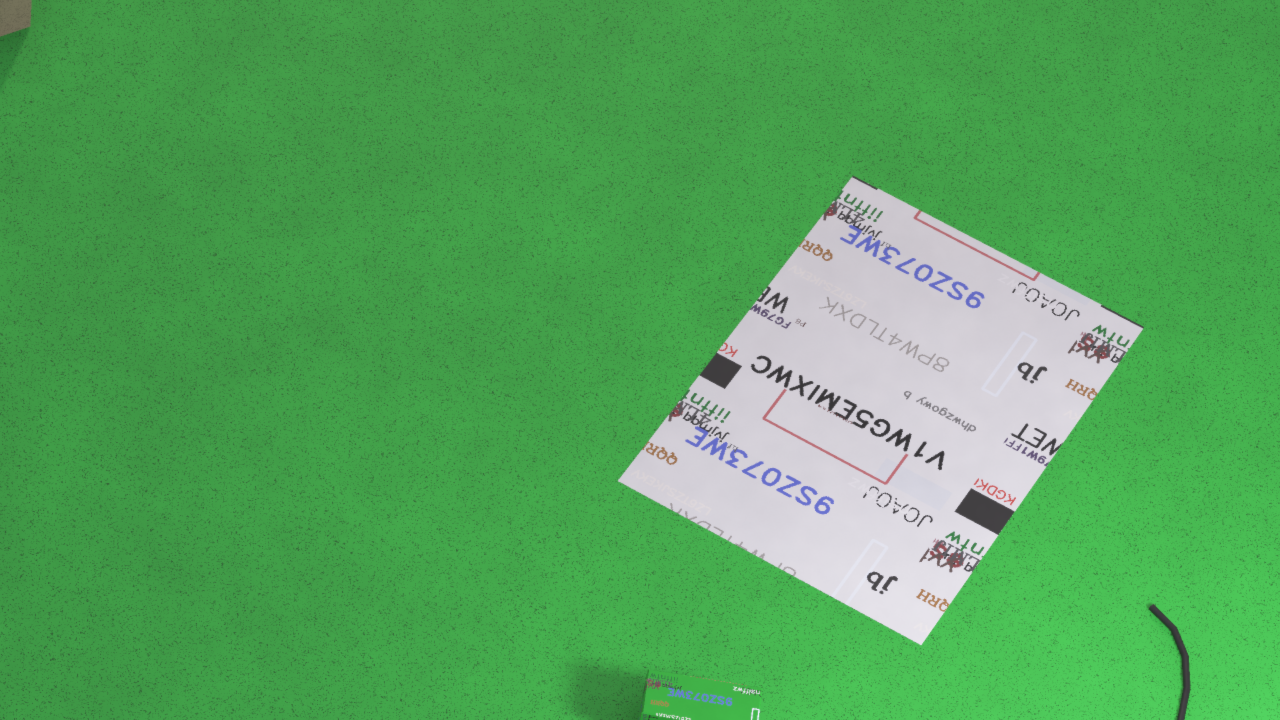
The span of the sheet of paper located at (883, 408) from edge to edge is 0.2 metres.
From the lens, the sheet of paper located at (883, 408) is about 3.3 metres away.
